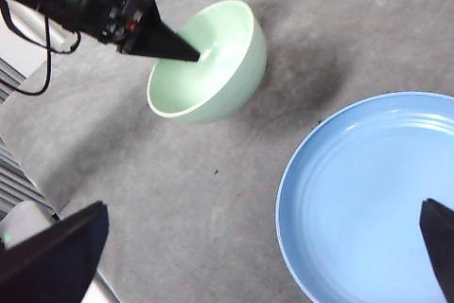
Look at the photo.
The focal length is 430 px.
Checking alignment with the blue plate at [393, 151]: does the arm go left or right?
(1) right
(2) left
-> (1) right
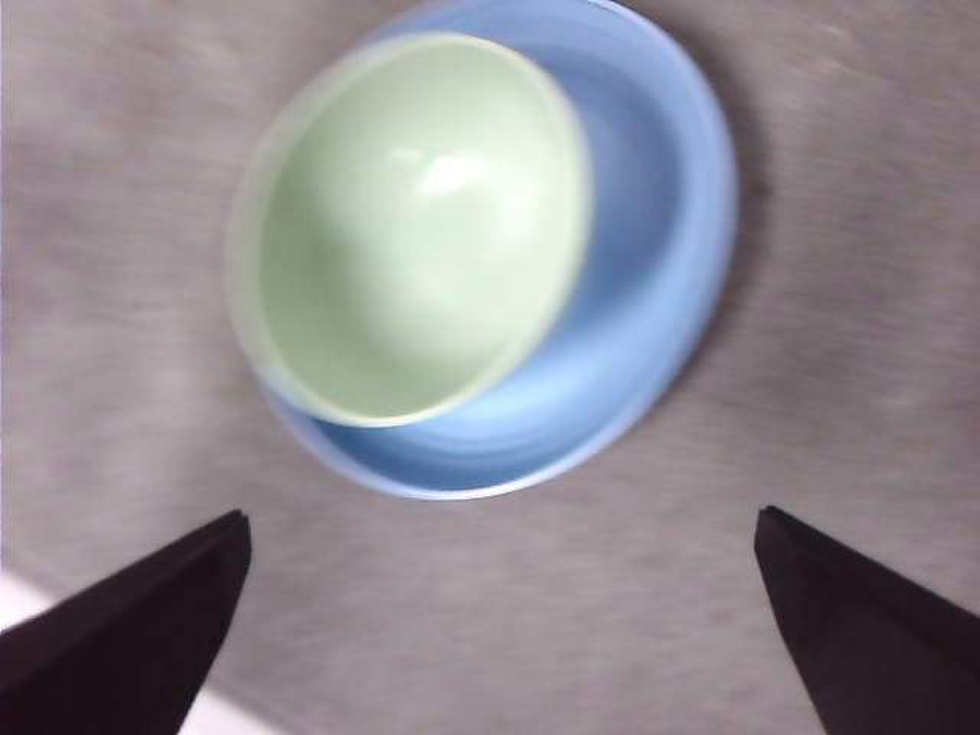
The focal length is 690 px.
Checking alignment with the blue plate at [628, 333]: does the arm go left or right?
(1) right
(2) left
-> (1) right
